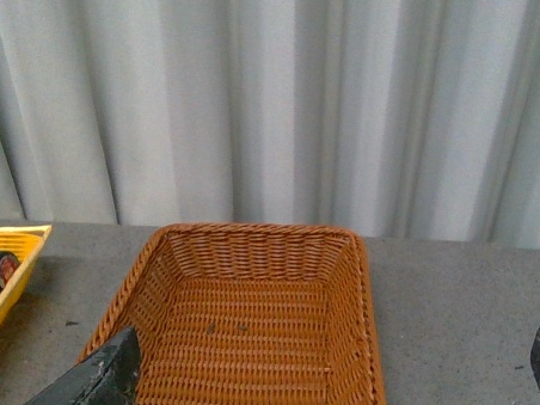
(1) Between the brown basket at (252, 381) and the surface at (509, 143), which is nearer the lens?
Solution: brown basket at (252, 381)
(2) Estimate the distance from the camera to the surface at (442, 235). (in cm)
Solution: 68.8
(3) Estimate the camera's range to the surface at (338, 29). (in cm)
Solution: 59.7
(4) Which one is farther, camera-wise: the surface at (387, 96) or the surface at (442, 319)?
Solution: surface at (387, 96)
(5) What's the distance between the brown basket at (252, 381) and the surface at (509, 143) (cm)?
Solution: 46.3
